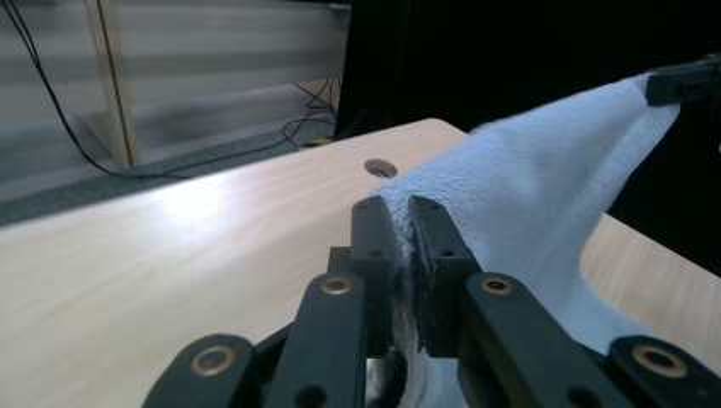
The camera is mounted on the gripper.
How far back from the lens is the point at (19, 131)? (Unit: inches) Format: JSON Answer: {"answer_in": 56}
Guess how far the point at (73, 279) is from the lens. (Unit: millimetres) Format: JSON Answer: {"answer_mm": 301}
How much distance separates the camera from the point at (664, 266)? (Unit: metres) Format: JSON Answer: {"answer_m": 0.49}
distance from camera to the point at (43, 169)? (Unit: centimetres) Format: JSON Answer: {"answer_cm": 131}
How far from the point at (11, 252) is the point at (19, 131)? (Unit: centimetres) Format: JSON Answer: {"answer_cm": 155}
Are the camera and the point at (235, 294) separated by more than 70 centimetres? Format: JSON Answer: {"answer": false}
